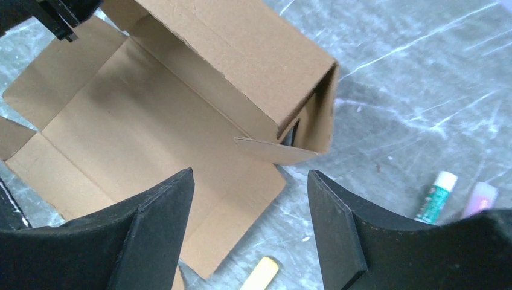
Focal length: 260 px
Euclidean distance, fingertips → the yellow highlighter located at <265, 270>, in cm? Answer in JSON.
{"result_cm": 22.6}

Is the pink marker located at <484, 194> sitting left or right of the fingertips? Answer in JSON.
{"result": "right"}

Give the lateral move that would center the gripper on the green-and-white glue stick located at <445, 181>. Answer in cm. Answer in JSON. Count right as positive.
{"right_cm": 23.4}

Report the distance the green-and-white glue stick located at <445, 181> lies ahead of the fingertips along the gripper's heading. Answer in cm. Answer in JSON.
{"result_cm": 9.1}

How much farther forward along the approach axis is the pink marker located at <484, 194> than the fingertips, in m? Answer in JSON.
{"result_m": 0.080}

